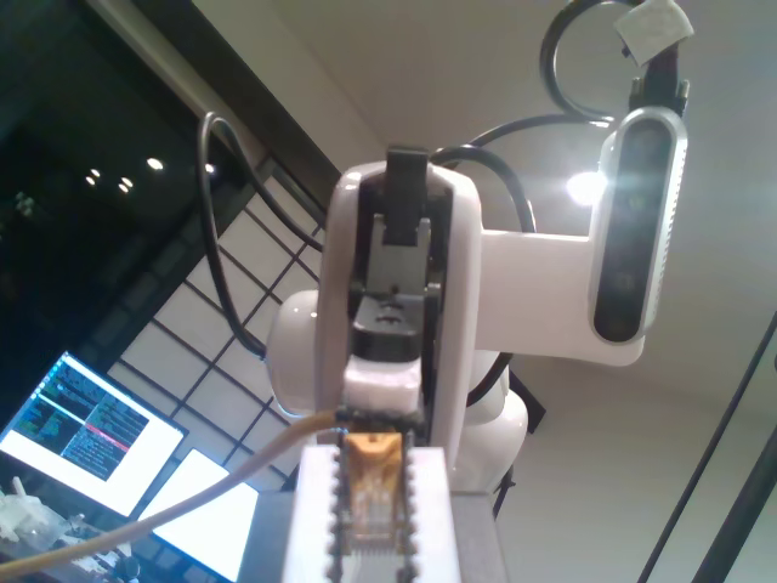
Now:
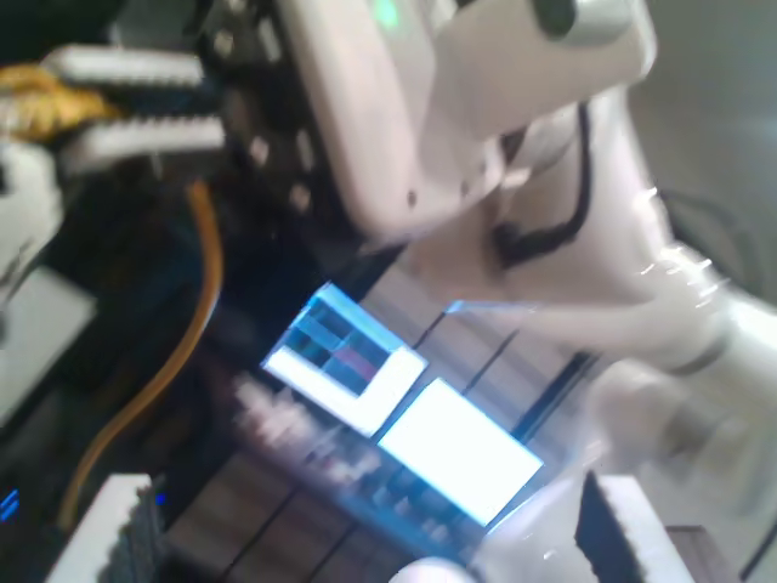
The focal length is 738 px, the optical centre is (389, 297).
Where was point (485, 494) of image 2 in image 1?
hidden
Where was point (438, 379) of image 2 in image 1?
[195, 450]
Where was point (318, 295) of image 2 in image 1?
[62, 363]
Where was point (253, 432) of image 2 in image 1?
out of view
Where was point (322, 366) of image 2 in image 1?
[64, 446]
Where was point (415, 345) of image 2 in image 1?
[171, 415]
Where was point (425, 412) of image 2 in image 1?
[186, 484]
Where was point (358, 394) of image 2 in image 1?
[109, 472]
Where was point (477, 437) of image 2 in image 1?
[243, 505]
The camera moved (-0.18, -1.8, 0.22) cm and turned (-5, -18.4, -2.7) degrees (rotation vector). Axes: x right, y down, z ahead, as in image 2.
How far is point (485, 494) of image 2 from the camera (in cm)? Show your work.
Match in image 1: hidden, so can't triangulate
Depth by eye ≈ 263.1 cm
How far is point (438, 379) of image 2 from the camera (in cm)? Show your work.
Match in image 1: (195, 450)
Lens distortion: small
Corrected for the turn = (195, 450) rotated by (5, 18.4, 2.7) degrees = (432, 376)
Disparity in x = 432 - 438 = -6 px, too small to triangulate
Depth by eye ≈ 250.4 cm
